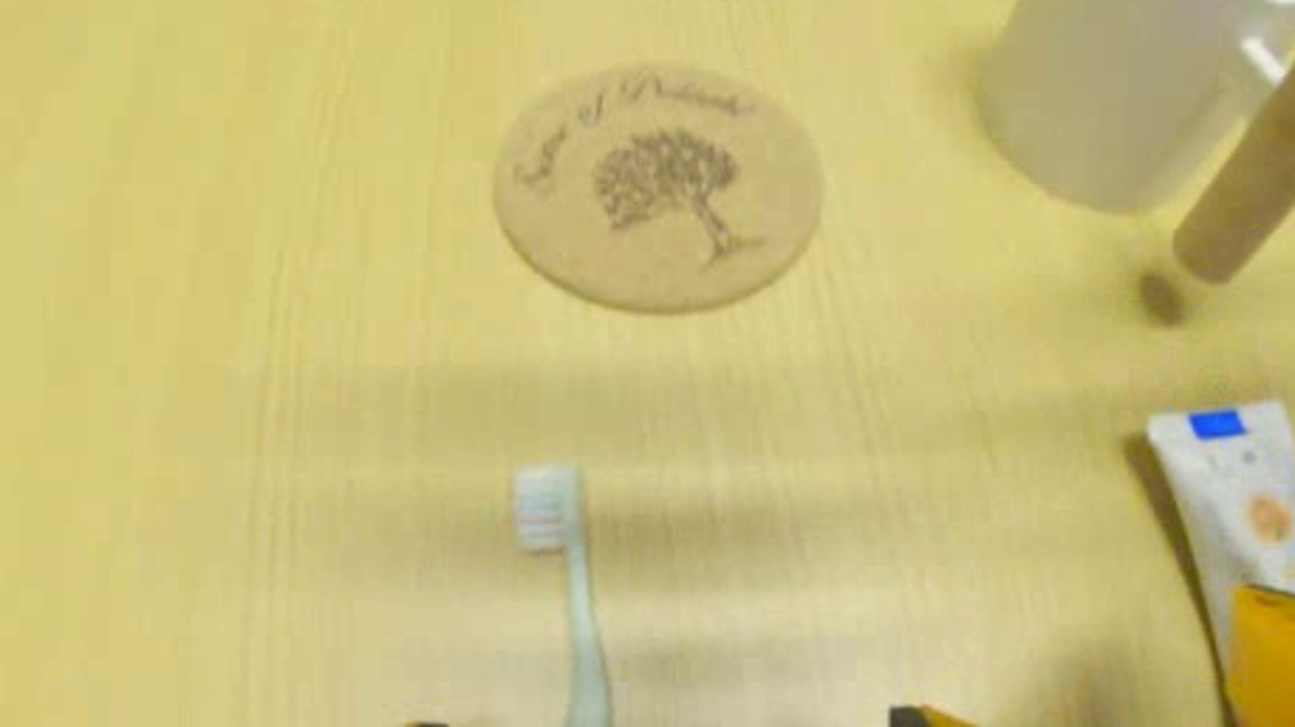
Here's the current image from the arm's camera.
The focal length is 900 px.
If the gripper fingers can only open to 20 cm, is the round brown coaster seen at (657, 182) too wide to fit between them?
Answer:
No.
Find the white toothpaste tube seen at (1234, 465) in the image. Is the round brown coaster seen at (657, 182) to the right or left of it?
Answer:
Left.
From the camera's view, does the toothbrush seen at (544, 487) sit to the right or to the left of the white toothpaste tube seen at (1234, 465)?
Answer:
Left.
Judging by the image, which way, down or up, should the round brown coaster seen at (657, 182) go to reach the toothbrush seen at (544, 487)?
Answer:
Down.
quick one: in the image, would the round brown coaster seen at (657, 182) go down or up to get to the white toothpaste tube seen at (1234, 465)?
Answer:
Down.
